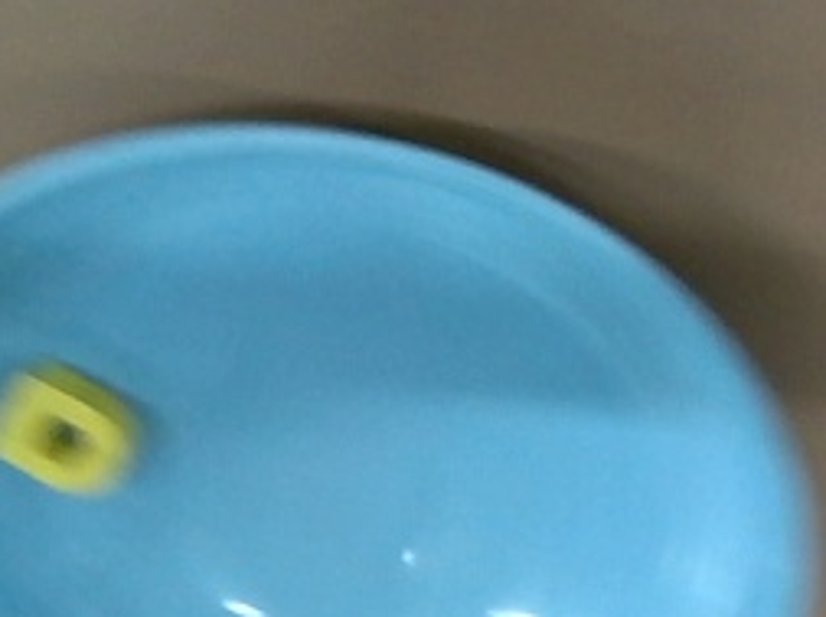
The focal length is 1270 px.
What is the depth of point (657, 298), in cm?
23.5
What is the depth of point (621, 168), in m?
0.242
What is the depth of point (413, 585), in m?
0.283
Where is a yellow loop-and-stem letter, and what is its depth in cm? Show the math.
Location: (53, 432)
Opposite edges: (4, 397), (129, 466)
Apparent size = √((129 − 4)² + (466 − 397)²) = 143 px
Actual size ≈ 2.9 cm
Distance = focal length × actual size / apparent size = 1270 × 2.9 / 143 = 25.8 cm
